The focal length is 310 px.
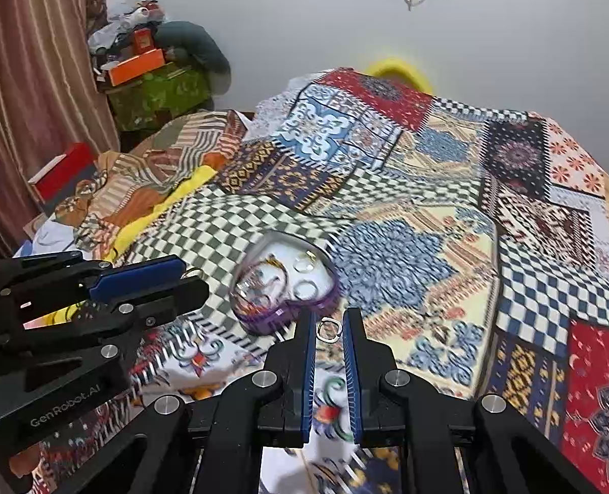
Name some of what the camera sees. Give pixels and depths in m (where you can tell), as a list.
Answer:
- patchwork bedspread (434, 221): 0.336 m
- small silver ring (329, 329)
- cluttered stand (156, 84): 1.256 m
- tin (282, 284): 0.289 m

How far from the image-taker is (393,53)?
112.9cm

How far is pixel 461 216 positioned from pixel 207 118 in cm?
96.4

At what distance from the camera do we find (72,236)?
2.126ft

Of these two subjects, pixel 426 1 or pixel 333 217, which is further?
pixel 426 1

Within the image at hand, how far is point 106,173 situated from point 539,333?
43.92 inches

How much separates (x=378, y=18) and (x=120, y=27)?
1352mm

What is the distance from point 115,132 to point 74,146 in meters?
0.634

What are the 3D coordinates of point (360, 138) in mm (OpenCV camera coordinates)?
(99, -195, 531)

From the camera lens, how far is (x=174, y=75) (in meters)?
1.327

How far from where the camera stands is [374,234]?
0.329m

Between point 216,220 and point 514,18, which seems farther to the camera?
point 514,18

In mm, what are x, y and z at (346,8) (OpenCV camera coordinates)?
(164, -1033, 1054)

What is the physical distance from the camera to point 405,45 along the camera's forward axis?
1077mm

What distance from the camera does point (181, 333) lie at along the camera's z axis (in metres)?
0.285

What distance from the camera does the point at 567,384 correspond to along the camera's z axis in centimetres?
17.4

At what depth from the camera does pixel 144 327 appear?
0.126 m
